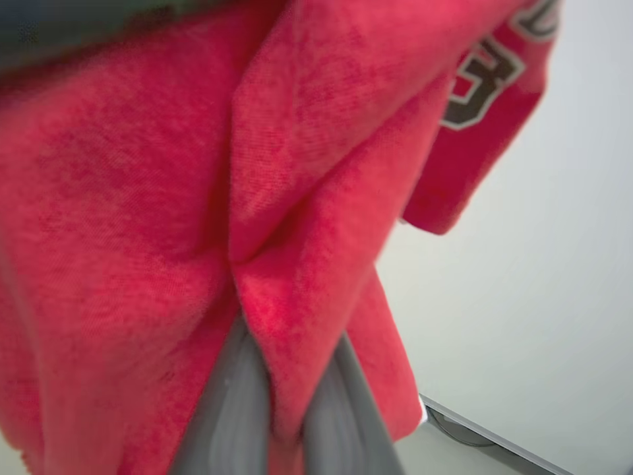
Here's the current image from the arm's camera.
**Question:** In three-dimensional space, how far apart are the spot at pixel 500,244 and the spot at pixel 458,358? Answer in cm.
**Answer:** 24.4 centimetres

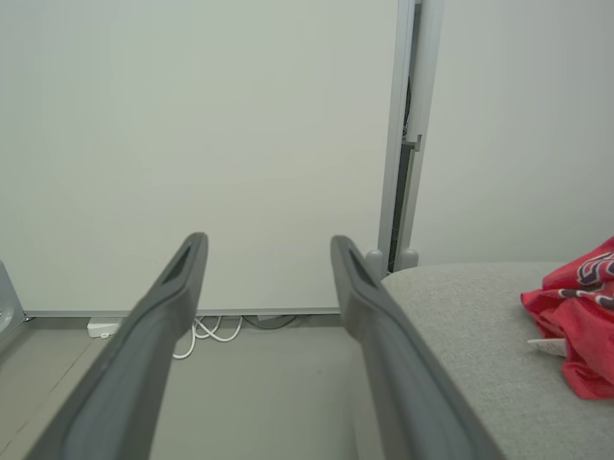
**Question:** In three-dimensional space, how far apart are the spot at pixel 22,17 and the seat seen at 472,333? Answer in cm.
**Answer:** 89.4 centimetres

